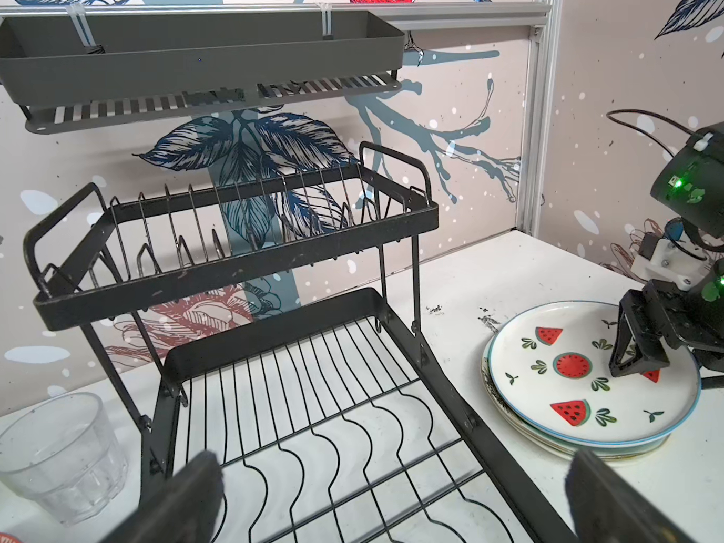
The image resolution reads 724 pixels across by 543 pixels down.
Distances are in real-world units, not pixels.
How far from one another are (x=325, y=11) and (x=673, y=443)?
631 mm

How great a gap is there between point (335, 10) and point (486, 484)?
566mm

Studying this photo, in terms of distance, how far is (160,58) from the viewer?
1.119 feet

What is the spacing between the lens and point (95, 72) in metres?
0.33

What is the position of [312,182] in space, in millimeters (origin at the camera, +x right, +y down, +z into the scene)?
(-60, -104, 442)

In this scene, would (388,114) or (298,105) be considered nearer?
(298,105)

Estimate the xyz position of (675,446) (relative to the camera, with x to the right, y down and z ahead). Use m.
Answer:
(0.320, 0.167, 0.340)

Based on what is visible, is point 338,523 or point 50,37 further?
point 50,37

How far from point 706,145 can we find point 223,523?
49.0 centimetres

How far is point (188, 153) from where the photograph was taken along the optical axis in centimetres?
53.7

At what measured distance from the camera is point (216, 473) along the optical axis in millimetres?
100

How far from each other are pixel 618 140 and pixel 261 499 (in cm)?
74.0

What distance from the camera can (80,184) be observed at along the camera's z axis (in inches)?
19.59

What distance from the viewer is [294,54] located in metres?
0.39

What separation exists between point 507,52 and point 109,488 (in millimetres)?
864

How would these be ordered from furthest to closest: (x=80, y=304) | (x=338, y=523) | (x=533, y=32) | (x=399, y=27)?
(x=533, y=32) → (x=399, y=27) → (x=338, y=523) → (x=80, y=304)

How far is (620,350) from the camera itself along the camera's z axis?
33.9 cm

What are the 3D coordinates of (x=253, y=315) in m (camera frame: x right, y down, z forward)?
(-0.191, 0.072, 0.657)

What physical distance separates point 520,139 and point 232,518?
0.80 meters

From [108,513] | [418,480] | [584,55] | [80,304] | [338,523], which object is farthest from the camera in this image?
[584,55]

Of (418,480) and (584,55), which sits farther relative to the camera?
(584,55)

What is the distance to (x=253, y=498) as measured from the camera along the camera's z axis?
0.35 meters

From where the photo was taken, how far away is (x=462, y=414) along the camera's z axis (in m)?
0.34
